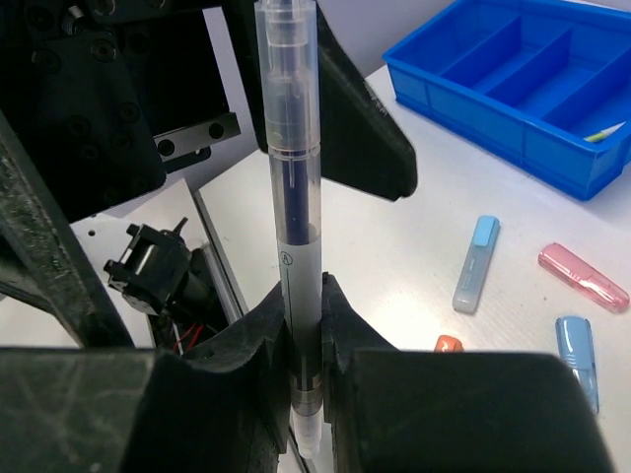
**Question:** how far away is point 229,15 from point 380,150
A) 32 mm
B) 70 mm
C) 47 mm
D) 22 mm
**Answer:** B

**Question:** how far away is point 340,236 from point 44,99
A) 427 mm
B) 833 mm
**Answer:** A

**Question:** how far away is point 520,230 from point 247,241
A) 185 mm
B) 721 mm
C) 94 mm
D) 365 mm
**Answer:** D

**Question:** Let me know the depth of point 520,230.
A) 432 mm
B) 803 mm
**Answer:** A

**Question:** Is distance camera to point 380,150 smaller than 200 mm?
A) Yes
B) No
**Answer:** A

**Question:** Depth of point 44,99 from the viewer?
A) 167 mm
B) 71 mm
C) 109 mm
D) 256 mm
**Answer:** C

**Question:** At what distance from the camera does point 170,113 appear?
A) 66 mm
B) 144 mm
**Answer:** B

